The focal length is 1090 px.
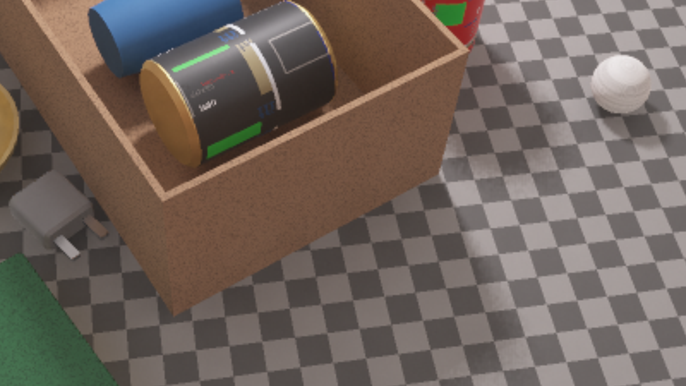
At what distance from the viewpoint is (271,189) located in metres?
0.61

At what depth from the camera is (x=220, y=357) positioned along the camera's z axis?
2.080 feet

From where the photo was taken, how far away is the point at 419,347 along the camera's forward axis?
0.65 m

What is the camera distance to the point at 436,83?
63.0 cm

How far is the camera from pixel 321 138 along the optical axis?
1.960ft

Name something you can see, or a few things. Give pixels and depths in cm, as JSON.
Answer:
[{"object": "sponge", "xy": [18, 369], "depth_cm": 58.6}, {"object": "ball", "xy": [621, 84], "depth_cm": 73.5}, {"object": "cup", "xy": [163, 11], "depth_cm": 70.3}]

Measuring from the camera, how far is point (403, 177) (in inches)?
27.37

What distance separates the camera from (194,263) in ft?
2.02

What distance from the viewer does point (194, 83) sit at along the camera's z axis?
2.146ft
